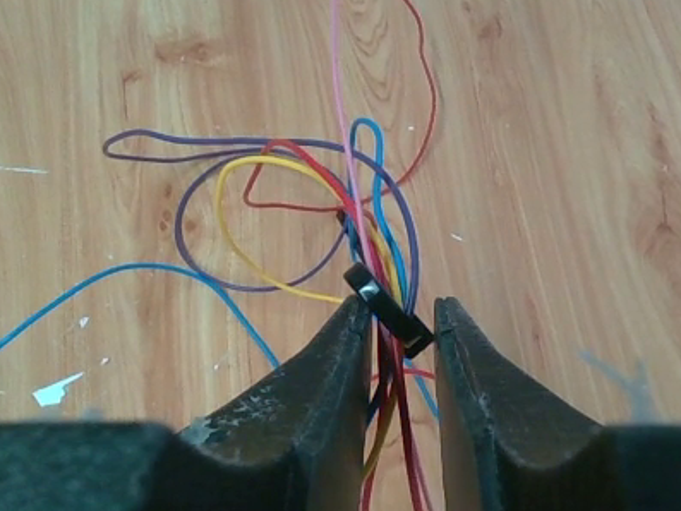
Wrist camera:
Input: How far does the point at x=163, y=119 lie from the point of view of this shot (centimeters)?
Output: 31.4 centimeters
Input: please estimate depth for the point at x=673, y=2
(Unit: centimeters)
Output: 46.2 centimeters
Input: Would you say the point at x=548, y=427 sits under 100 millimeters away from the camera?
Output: yes
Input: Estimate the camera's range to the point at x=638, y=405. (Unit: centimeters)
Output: 33.2 centimeters
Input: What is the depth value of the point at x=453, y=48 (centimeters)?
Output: 38.1 centimeters
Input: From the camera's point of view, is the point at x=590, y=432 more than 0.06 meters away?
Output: yes
